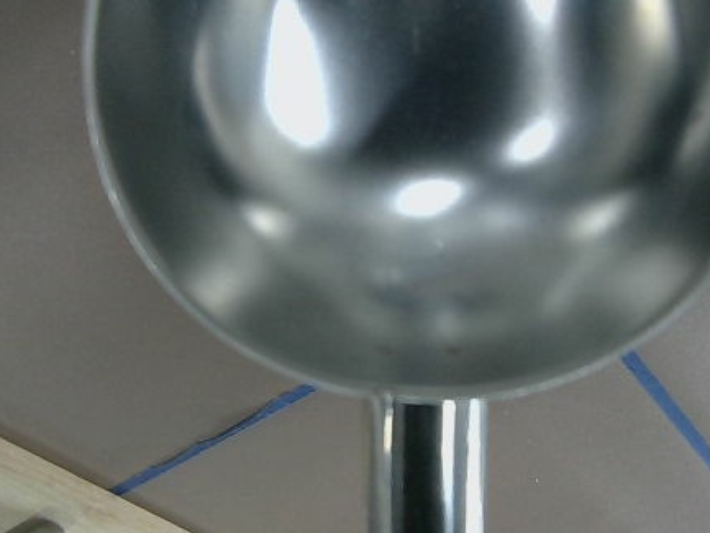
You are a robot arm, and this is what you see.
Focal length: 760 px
lens-to-surface at (684, 277) distance (millimetres) = 136
lens-to-surface at (464, 312) distance (millimetres) = 127
lens-to-surface at (291, 74) distance (millimetres) = 135
lens-to-surface at (300, 514) distance (millimetres) = 554
lens-to-surface at (128, 61) distance (millimetres) = 140
lens-to-surface at (674, 387) distance (millimetres) = 481
